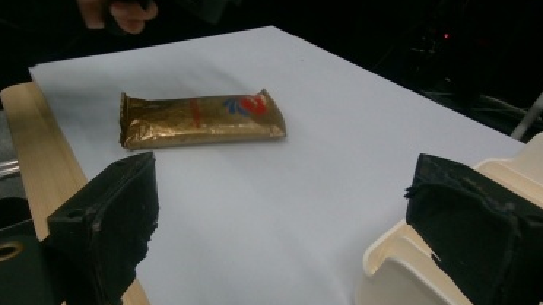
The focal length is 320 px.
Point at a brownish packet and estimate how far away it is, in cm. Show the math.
Pixel: (200, 120)
Edge pixels: (120, 121), (282, 119)
Apparent size = √((282 - 120)² + (121 - 119)²) = 162 px
Actual size ≈ 19.1 cm
Distance = focal length × actual size / apparent size = 320 × 19.1 / 162 = 37.7 cm
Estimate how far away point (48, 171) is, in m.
0.339
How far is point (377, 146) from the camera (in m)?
0.399
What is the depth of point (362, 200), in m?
0.323
